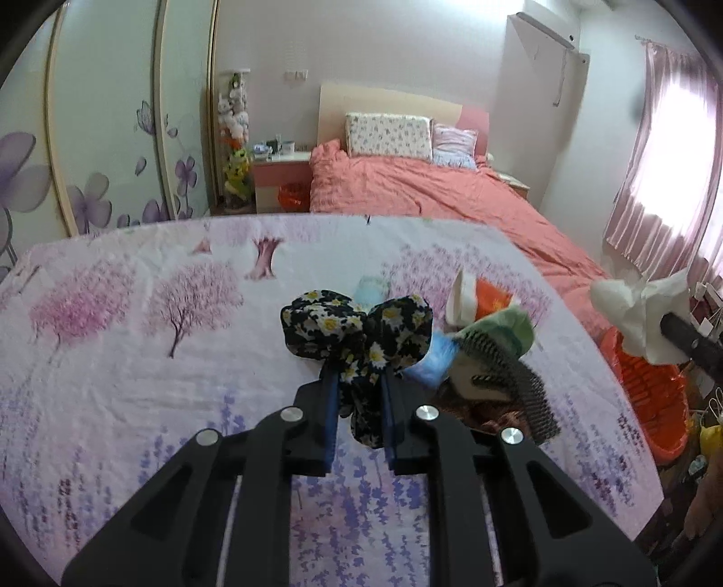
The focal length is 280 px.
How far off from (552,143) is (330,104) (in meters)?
2.40

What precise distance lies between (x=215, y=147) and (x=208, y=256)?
2080mm

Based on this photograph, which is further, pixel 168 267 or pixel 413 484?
pixel 168 267

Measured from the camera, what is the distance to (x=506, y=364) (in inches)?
7.93

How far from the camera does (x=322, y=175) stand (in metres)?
1.45

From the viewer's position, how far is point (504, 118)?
6.540 feet

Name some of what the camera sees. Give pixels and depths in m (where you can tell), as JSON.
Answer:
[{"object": "flowered tablecloth", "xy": [135, 384], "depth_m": 0.182}, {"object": "orange bin", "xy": [650, 388]}, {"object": "black daisy-print cloth", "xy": [357, 329], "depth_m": 0.111}]

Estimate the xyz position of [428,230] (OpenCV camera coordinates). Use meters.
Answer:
(0.117, -0.112, 0.457)

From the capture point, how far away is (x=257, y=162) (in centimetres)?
174.1

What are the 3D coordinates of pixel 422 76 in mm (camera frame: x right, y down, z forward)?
(516, -1802, 1726)

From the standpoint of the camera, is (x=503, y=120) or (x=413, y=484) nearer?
(x=413, y=484)

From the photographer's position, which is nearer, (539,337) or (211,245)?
(539,337)

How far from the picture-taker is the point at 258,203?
1920mm

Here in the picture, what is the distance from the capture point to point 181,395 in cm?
18.7

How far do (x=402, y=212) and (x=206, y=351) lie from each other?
1035 millimetres

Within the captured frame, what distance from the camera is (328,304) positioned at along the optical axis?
12.2 centimetres

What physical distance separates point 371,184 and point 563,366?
51.44 inches

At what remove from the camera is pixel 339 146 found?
1824 mm
